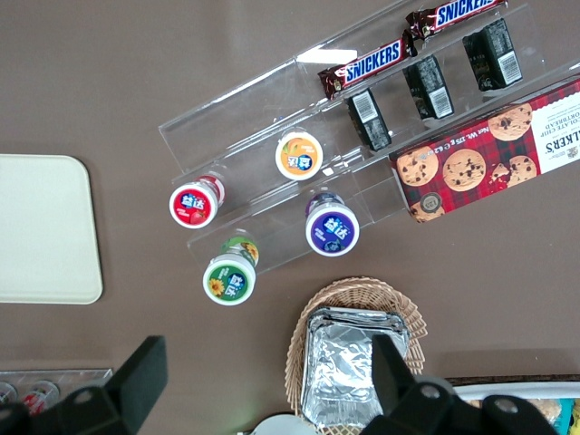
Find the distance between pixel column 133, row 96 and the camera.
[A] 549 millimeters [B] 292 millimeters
[A]

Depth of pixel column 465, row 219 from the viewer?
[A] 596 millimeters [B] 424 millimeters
[A]

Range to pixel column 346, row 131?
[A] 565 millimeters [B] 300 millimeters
[A]

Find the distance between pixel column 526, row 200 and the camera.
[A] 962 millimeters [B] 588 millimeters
[B]

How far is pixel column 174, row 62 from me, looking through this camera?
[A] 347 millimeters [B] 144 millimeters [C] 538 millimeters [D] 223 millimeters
[C]

